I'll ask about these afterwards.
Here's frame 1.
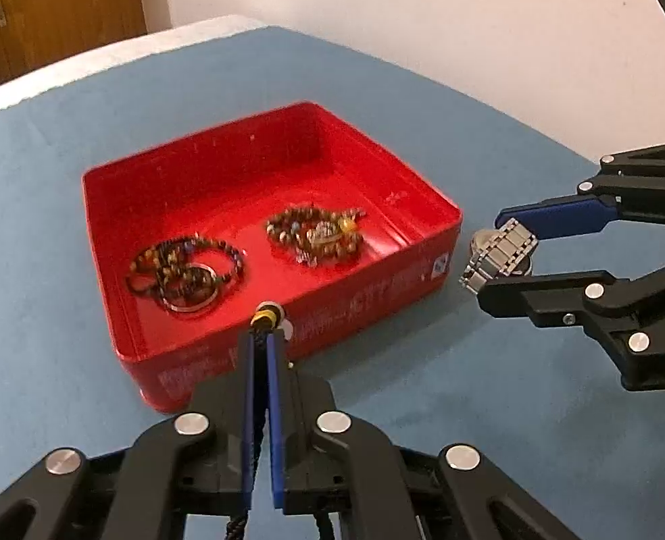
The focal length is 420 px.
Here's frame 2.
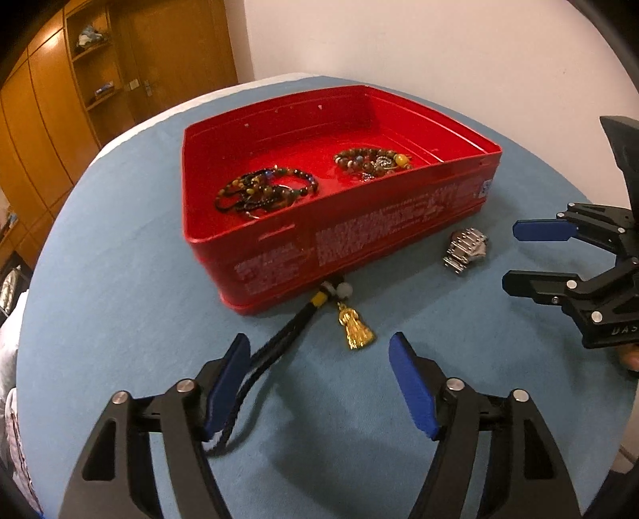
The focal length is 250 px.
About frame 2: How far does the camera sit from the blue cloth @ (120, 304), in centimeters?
15.7 cm

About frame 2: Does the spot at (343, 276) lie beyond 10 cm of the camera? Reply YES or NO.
YES

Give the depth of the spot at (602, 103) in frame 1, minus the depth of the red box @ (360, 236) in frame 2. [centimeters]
33.6 cm

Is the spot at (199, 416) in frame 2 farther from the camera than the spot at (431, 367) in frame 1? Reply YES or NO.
NO

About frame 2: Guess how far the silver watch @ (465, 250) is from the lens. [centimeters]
15.2 cm

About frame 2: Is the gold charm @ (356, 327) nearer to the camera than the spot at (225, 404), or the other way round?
the spot at (225, 404)

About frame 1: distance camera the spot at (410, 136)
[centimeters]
50.2 cm

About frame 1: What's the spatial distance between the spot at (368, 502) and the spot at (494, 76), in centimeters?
71.2 cm

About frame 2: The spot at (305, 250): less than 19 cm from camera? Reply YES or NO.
YES

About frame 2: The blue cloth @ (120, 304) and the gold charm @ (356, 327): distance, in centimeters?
19.2 cm

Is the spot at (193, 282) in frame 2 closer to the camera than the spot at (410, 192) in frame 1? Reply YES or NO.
YES

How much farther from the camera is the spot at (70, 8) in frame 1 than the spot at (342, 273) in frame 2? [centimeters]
154.6 cm

